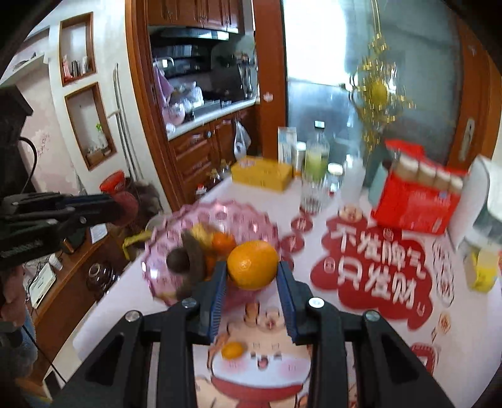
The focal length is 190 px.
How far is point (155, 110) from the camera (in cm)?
89.9
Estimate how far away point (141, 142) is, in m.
1.072
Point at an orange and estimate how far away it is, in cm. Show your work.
Pixel: (251, 264)
Endpoints: (230, 276), (276, 253)
Apparent size = sqrt((276 - 230)**2 + (276 - 253)**2) = 51 px
Actual size ~ 3.2 cm
Distance from the camera = focal length * actual size / apparent size = 190 * 3.2 / 51 = 11.9 cm
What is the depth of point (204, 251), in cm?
36.3
